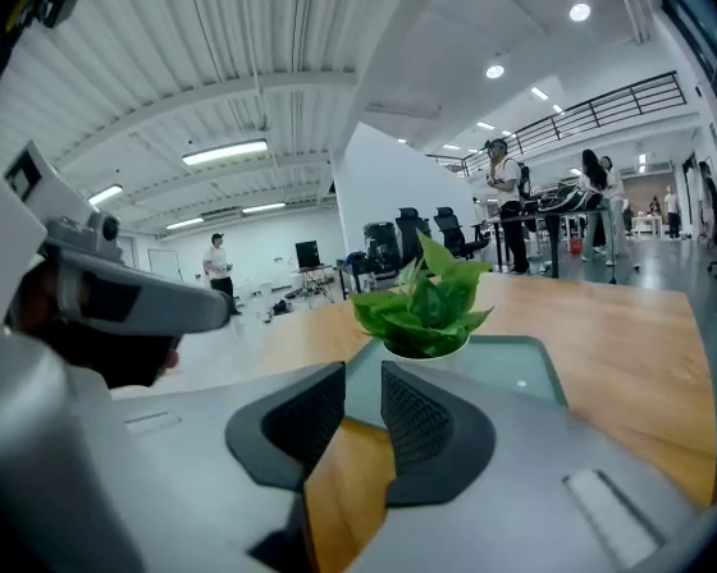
The spot at pixel (438, 305) sits 23.0 centimetres from the camera.
The plant near (426, 303) sits 23.2 centimetres from the camera.
The spot at pixel (461, 282) sits 23.4 centimetres from the camera.
The spot at pixel (442, 308) sits 22.9 centimetres from the camera.
The spot at pixel (428, 242) sits 26.6 centimetres from the camera.
The spot at pixel (402, 303) sits 22.9 centimetres from the camera.
The scene depth at the spot at pixel (424, 337) is 20.9 centimetres.
